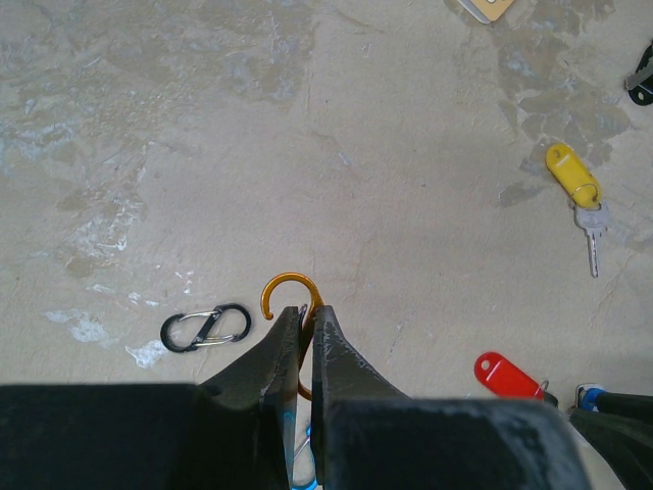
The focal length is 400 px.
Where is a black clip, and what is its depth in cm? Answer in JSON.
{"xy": [200, 341], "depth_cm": 22.8}
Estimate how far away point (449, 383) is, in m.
0.247
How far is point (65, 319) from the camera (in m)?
0.222
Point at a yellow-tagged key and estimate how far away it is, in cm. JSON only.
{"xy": [565, 165], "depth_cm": 26.2}
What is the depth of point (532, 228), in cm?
26.1
